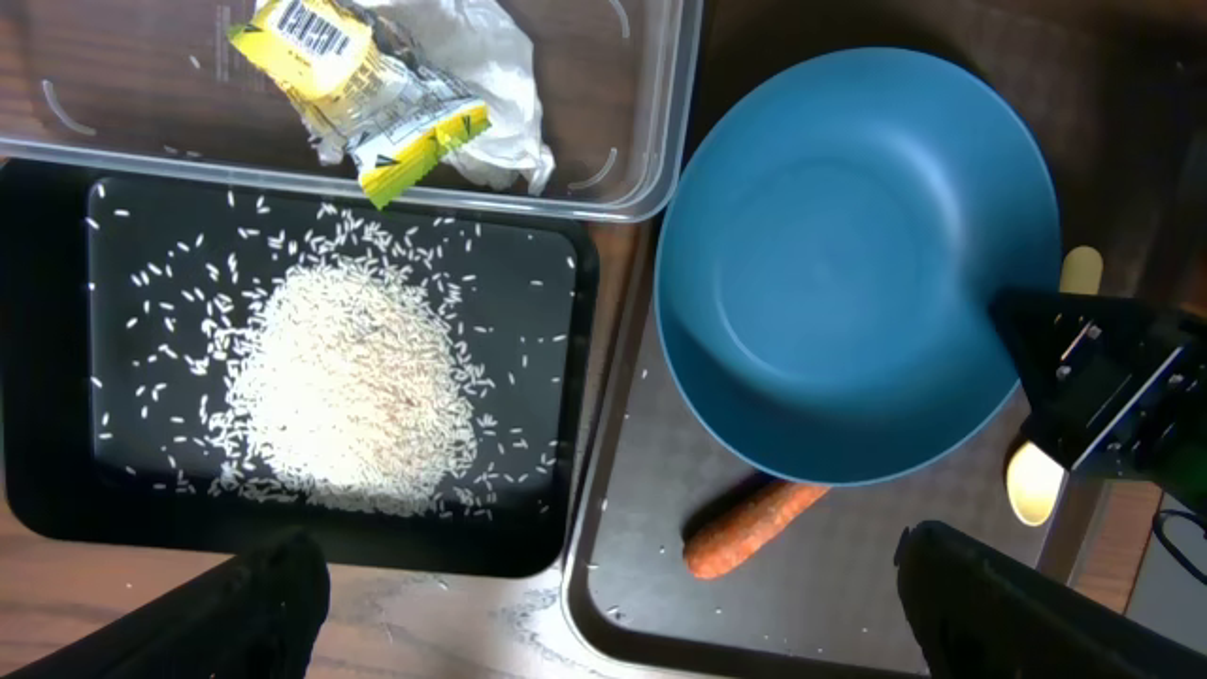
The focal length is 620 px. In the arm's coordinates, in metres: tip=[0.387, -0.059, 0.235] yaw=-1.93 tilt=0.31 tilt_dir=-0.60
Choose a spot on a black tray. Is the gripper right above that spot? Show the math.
Black tray: pixel (78, 496)
Spot straight below the gripper: (571, 334)
Error right in the picture ≈ -0.260 m
Error up in the picture ≈ -0.085 m
Picture right, in the arm's axes = (cos(yaw), sin(yaw)) = (cos(-1.93), sin(-1.93)) = (-0.352, -0.936)
Picture up, in the arm's axes = (-sin(yaw), cos(yaw)) = (0.936, -0.352)
Move = error right × picture right + error up × picture up = -0.260 × (-0.352, -0.936) + (-0.085) × (0.936, -0.352) = (0.012, 0.273) m
New position = tip + move = (0.387, -0.059) + (0.012, 0.273) = (0.399, 0.214) m
Length of the move = √(0.012² + 0.273²) = 0.273 m
Lined up (within 0.02 m)? 0.273 ≥ 0.02, so no
